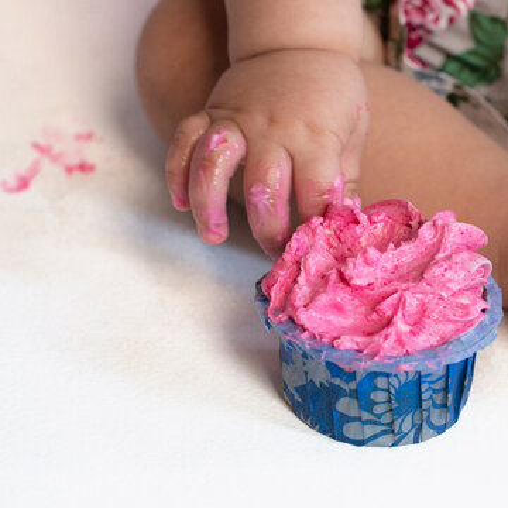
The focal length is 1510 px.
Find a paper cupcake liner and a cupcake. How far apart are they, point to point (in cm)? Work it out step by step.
Paper cupcake liner: pixel (380, 383), depth ≈ 43.7 cm
Cupcake: pixel (380, 319), depth ≈ 43.4 cm
Offset in the image plane ≈ 1.9 cm
Depth offset = 43.7 - 43.4 = 0.3 cm
Distance = √(offset in the image plane² + depth offset²) = √(1.9² + 0.3²) = 1.9 cm
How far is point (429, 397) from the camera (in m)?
0.445
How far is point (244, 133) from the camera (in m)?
0.488
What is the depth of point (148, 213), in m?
0.593
